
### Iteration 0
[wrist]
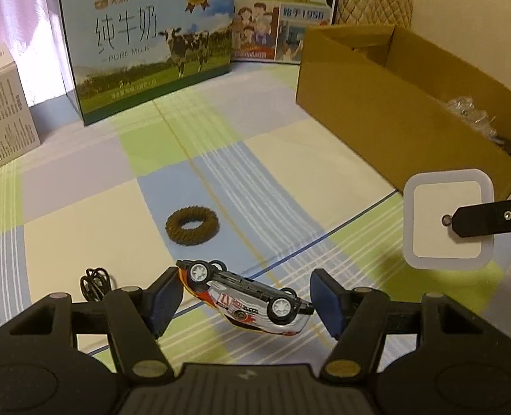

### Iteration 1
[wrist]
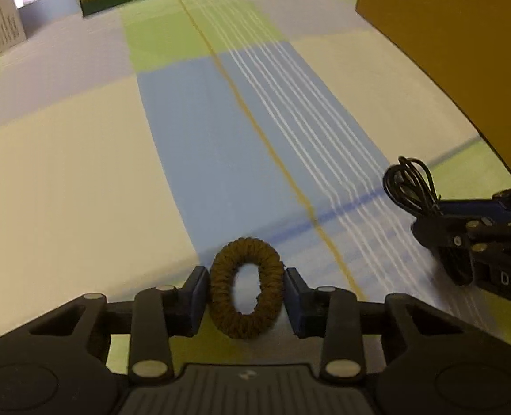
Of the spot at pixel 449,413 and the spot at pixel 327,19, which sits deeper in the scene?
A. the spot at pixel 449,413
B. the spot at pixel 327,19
B. the spot at pixel 327,19
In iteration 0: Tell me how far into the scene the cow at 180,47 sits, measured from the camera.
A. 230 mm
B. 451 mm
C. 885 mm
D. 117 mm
B. 451 mm
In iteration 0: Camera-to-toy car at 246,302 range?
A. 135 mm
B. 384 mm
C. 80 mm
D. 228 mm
A. 135 mm
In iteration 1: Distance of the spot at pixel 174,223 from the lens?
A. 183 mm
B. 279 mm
A. 183 mm
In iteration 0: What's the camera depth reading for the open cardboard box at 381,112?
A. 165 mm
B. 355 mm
B. 355 mm
